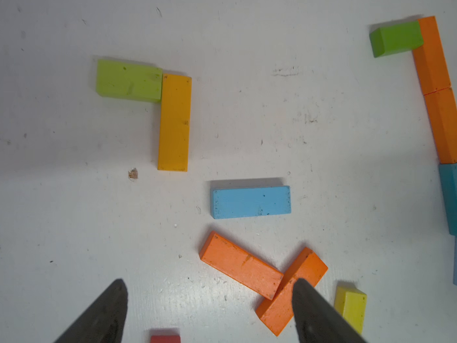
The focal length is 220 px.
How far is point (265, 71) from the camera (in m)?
0.256
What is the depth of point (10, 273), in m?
0.201
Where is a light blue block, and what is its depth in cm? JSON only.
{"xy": [245, 201], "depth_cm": 23.1}
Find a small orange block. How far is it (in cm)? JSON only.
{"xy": [446, 125], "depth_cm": 28.5}
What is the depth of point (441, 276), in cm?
28.8
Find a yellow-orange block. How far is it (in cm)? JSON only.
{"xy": [176, 84], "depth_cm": 22.0}
